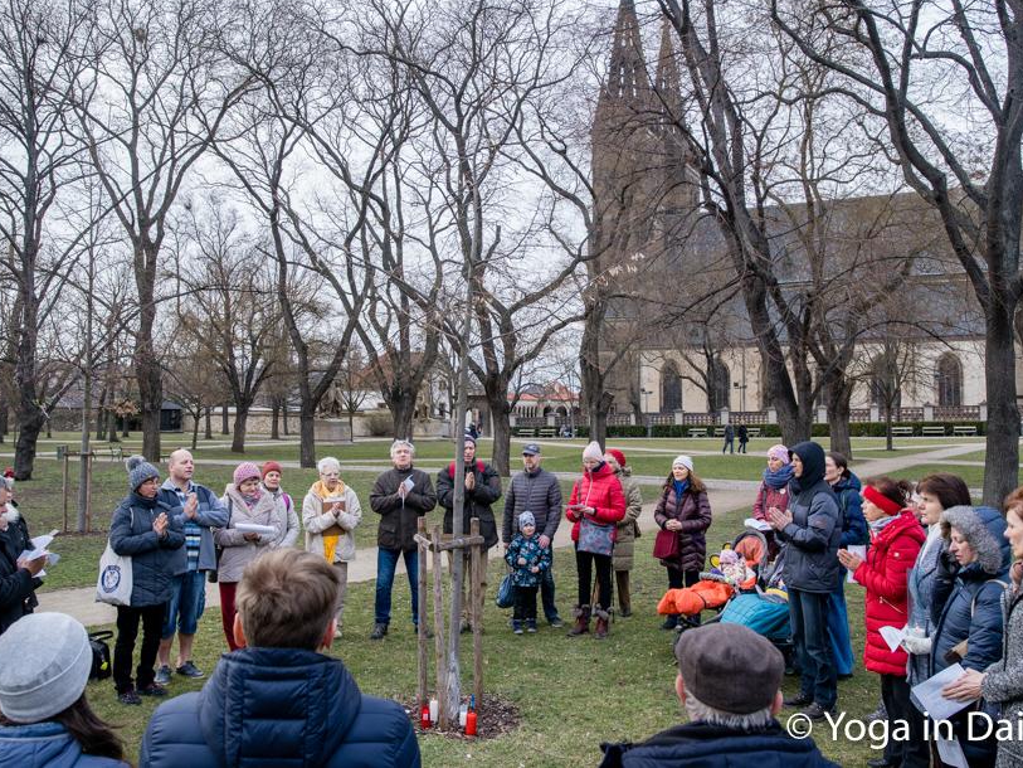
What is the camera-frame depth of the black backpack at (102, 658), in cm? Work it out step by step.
Opposite edges: (101, 630), (101, 680)
Physical span parallel to the image plane ≈ 39.3 cm
Span in pixels = 680 - 630 = 50 px
Focal length ≈ 890 px
Depth = focal length × physical span / span in pixels = 890 × 39.3 / 50 = 699.5 cm
